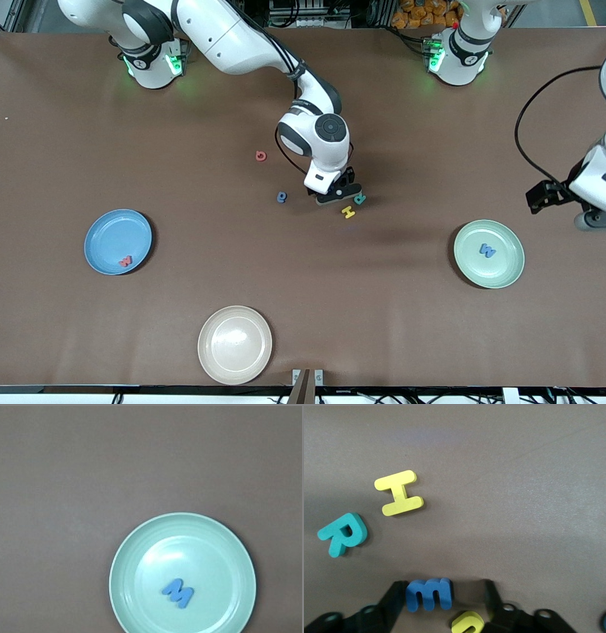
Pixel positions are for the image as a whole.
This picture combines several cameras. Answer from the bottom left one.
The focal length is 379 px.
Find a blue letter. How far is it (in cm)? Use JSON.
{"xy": [177, 592], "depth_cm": 52.7}
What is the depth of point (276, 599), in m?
0.520
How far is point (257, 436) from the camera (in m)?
0.508
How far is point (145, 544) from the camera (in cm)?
52.7
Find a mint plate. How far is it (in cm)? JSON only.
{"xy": [144, 620], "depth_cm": 53.7}
